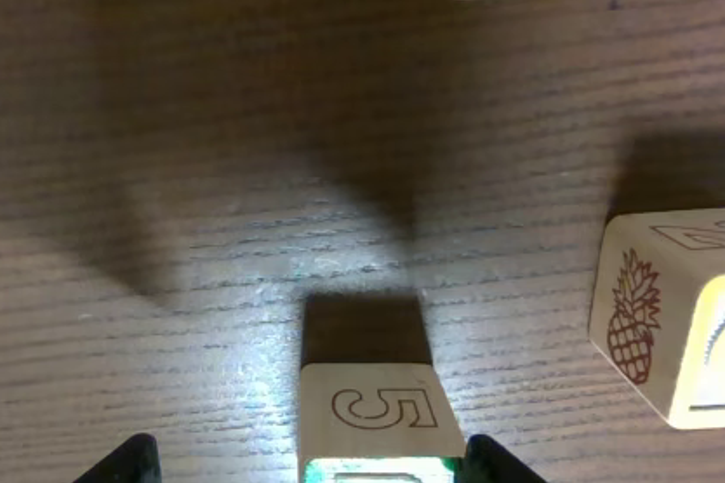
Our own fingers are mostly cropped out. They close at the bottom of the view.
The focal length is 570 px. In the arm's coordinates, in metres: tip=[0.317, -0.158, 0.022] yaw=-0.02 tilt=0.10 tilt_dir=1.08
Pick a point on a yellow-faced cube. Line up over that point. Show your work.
Yellow-faced cube: pixel (724, 308)
Going straight down, the gripper lands at: (298, 439)
Error right in the picture ≈ 0.067 m
Error up in the picture ≈ 0.028 m
Picture right, in the arm's axes = (cos(yaw), sin(yaw)) = (cos(-0.02), sin(-0.02)) = (1.000, -0.020)
Picture up, in the arm's axes = (-sin(yaw), cos(yaw)) = (0.020, 1.000)
Move = error right * picture right + error up * picture up = 0.067 * (1.000, -0.020) + 0.028 * (0.020, 1.000) = (0.068, 0.027) m
Target = tip + move = (0.317, -0.158) + (0.068, 0.027) = (0.385, -0.131) m
Length of the move = sqrt(0.068^2 + 0.027^2) = 0.073 m
Already lined up (within 0.02 m)? 0.073 >= 0.02, so no
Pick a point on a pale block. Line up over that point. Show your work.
Pale block: pixel (379, 443)
Going straight down, the gripper lands at: (298, 439)
Error right in the picture ≈ 0.015 m
Error up in the picture ≈ 0.000 m
Picture right, in the arm's axes = (cos(yaw), sin(yaw)) = (cos(-0.02), sin(-0.02)) = (1.000, -0.020)
Picture up, in the arm's axes = (-sin(yaw), cos(yaw)) = (0.020, 1.000)
Move = error right * picture right + error up * picture up = 0.015 * (1.000, -0.020) + 0.000 * (0.020, 1.000) = (0.015, 0.000) m
Target = tip + move = (0.317, -0.158) + (0.015, 0.000) = (0.332, -0.158) m
Length of the move = sqrt(0.015^2 + 0.000^2) = 0.015 m
Already lined up (within 0.02 m)? 0.015 < 0.02, so yes
